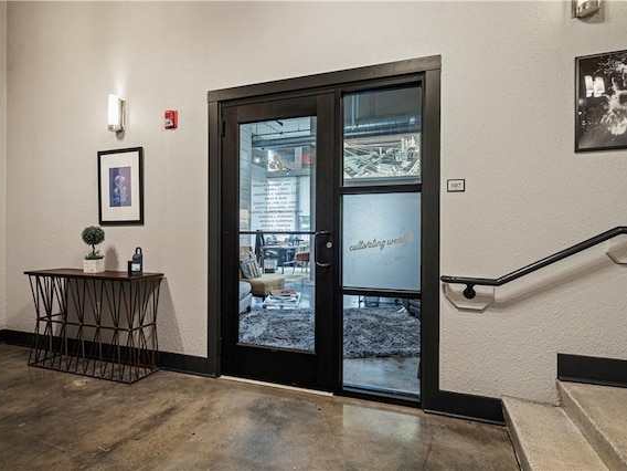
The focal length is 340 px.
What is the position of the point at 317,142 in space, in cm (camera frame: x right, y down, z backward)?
(3, -73, -266)

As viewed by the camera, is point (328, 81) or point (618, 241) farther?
point (328, 81)

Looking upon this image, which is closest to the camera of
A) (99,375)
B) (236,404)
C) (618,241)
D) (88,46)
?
(618,241)

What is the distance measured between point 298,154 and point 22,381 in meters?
2.92

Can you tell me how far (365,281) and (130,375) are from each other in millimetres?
2146

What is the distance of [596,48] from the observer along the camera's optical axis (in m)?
2.05

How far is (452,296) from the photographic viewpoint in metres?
2.32

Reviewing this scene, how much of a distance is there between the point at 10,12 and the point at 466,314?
568cm

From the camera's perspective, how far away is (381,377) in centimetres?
275

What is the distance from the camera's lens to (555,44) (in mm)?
2122

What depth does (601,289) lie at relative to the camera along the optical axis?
2039mm

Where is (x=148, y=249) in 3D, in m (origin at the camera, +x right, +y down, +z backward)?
(-1.56, 0.13, -3.20)

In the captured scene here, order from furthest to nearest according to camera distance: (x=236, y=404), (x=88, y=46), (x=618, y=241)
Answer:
(x=88, y=46), (x=236, y=404), (x=618, y=241)

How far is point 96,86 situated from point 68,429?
3.11 metres

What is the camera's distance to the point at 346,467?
1764 millimetres

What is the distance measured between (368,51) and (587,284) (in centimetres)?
210

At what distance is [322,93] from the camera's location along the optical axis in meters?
2.65

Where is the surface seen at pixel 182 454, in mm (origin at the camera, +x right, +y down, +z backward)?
(-709, 1184, -1844)

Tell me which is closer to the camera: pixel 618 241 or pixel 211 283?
pixel 618 241

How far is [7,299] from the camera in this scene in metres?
3.89

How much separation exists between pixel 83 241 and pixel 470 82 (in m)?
3.78

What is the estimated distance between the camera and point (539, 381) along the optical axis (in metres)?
2.14
